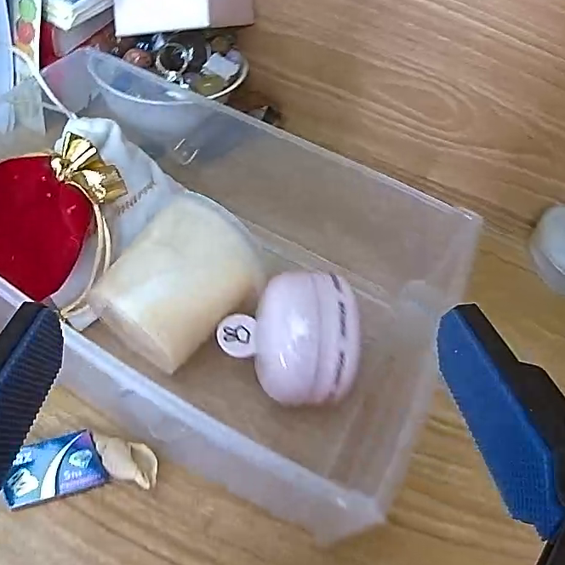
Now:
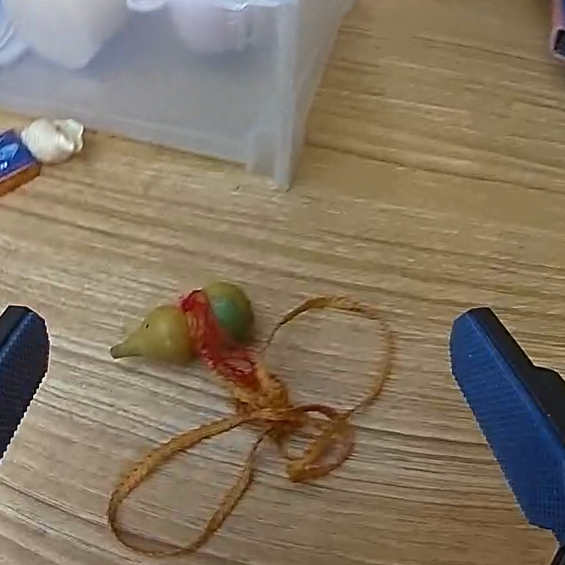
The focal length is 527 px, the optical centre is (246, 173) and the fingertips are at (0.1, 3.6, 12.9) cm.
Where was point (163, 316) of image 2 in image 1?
out of view
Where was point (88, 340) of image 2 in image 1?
out of view
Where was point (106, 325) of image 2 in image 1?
out of view
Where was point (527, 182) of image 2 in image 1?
[515, 552]
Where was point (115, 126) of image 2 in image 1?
[186, 460]
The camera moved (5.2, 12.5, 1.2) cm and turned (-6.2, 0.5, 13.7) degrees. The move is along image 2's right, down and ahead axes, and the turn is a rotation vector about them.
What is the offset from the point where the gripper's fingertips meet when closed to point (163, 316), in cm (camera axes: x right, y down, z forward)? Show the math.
Same point in image 1: out of view, so can't triangulate
Depth ≈ 14.2 cm
Right of the camera ≈ -2.3 cm
Down from the camera ≈ 4.0 cm
From the fingertips = (right, down, depth) - fingertips = (-2.3, 4.0, 14.2) - (0.1, 3.6, 12.9) = (-2.4, 0.4, 1.3) cm
If I closed now, would that point be between the fingertips? maybe
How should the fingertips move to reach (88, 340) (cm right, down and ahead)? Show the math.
Same point in image 1: out of view, so can't triangulate
Depth ≈ 15.1 cm
Right of the camera ≈ -4.8 cm
Down from the camera ≈ 5.1 cm
From the fingertips = (right, down, depth) - fingertips = (-4.8, 5.1, 15.1) - (0.1, 3.6, 12.9) = (-4.9, 1.5, 2.2) cm
If I closed now, would that point be between the fingertips? no
